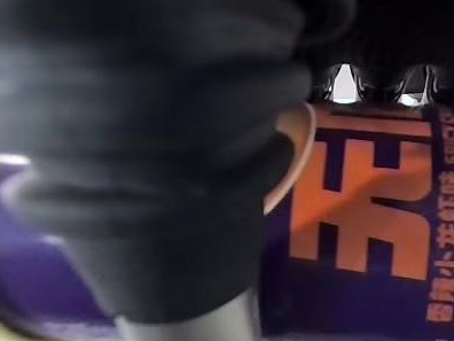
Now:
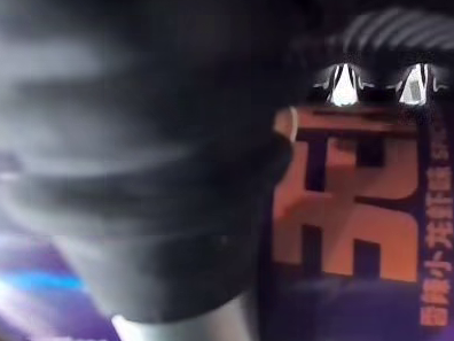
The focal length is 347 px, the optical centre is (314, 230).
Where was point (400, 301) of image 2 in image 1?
moved
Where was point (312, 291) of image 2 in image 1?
moved
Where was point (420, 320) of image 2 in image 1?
moved
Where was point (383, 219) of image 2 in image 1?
moved
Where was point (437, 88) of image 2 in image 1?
on the gripper
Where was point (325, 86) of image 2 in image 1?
on the gripper
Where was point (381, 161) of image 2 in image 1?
moved
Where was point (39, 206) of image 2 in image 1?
moved
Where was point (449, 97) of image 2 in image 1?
on the gripper
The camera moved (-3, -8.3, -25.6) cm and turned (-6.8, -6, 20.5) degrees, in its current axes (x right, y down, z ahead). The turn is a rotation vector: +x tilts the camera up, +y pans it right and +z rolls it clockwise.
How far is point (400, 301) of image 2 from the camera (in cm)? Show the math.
Match in image 1: it moved, so can't triangulate
Depth ≈ 7.8 cm
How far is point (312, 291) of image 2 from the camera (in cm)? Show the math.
Match in image 1: it moved, so can't triangulate
Depth ≈ 7.9 cm
